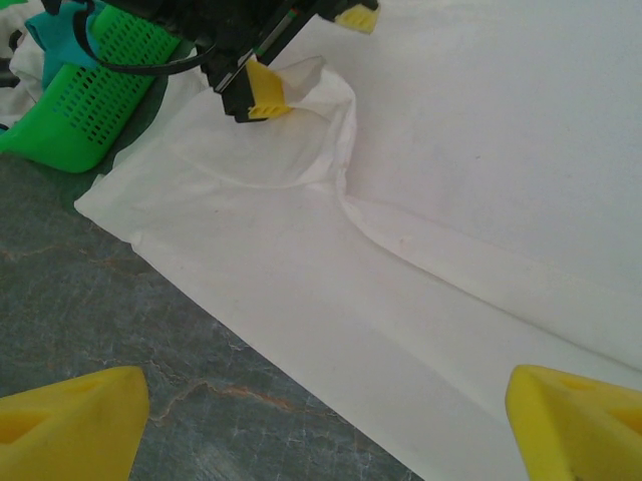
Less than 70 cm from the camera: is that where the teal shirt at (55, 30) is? Yep.
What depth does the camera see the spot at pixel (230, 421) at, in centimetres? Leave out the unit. 26.6
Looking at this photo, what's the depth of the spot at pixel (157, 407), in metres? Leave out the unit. 0.290
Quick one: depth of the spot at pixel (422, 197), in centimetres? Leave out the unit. 28.5
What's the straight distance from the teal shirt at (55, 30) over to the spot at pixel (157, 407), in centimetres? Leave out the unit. 34.3
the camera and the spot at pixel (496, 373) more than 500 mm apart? Nope.
